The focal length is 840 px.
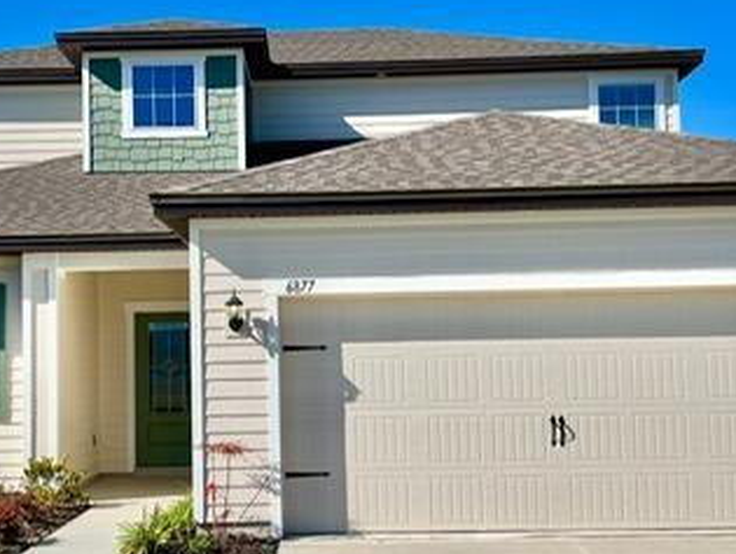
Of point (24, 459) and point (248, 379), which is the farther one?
point (24, 459)

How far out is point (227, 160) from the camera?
11668 millimetres

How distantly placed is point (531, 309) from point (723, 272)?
174 cm

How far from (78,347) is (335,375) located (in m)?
4.51

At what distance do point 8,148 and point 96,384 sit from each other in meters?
4.30

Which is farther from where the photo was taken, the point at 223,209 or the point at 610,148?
the point at 610,148

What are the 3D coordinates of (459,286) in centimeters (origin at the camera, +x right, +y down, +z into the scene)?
(82, 9, 779)

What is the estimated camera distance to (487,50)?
1383 centimetres

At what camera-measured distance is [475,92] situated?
13.5m

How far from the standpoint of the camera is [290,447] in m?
7.64

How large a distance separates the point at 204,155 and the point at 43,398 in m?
4.09

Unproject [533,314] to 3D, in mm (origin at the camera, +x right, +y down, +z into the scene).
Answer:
(1521, 352, 7949)

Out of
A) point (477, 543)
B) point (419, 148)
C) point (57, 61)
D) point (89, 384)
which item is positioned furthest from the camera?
point (57, 61)

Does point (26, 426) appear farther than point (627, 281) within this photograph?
Yes

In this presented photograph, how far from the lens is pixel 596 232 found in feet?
26.0

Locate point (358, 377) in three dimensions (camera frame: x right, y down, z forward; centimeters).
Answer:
(-10, 93, 776)

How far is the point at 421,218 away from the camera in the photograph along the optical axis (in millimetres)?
7772

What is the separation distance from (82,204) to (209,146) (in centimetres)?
206

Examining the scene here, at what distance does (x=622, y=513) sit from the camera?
25.7 ft

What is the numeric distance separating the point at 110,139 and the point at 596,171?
693cm

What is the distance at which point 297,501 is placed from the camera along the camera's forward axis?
7.63 metres

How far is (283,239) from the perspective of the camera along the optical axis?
7773 millimetres

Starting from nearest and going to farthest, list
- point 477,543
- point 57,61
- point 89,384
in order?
point 477,543 < point 89,384 < point 57,61
